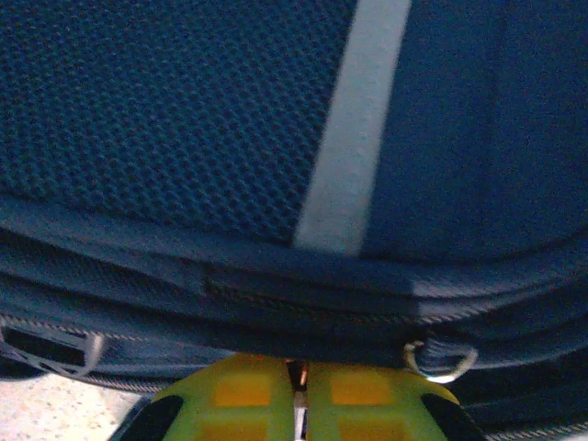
The depth of the surface at (x=205, y=284) is 7.1 centimetres.
The surface at (x=290, y=318) has a depth from the camera of 7.2 centimetres.
Of the surface at (x=12, y=102) and the surface at (x=253, y=254), the one nearer the lens is the surface at (x=253, y=254).
The surface at (x=341, y=40) lies at roughly 8.7 centimetres from the camera.
The surface at (x=265, y=153) and the surface at (x=502, y=174) sit about 5.2 centimetres from each other.
The estimated depth of the surface at (x=265, y=153) from the camera is 8.1 centimetres.
In this image, the depth of the surface at (x=502, y=174) is roughly 7.7 centimetres.
